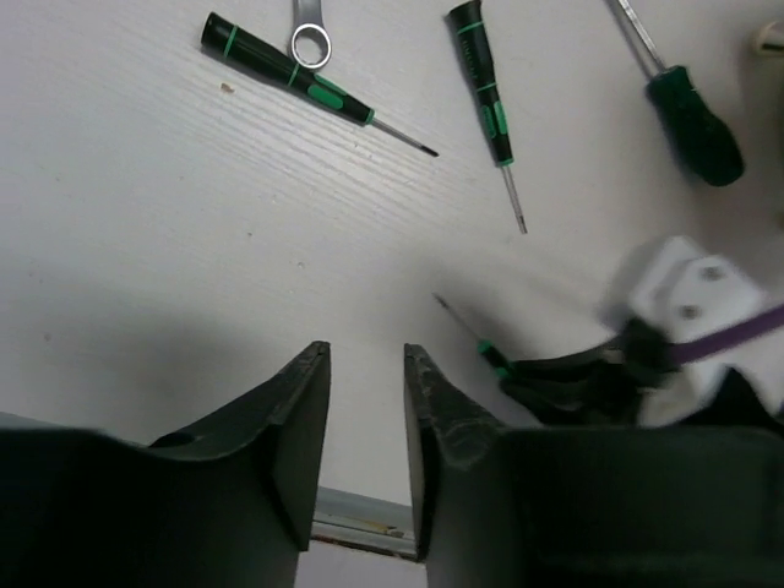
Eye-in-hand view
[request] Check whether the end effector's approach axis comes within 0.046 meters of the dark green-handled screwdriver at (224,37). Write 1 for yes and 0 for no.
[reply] 0
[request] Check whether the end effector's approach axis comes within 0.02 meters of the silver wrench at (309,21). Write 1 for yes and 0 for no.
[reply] 0
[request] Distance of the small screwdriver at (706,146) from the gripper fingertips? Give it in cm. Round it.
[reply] Roughly 33 centimeters.
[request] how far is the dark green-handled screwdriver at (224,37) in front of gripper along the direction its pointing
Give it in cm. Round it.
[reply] Roughly 17 centimeters ahead of the tips.
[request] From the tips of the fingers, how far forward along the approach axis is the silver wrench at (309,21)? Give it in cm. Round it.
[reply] 20 centimeters along the approach axis.
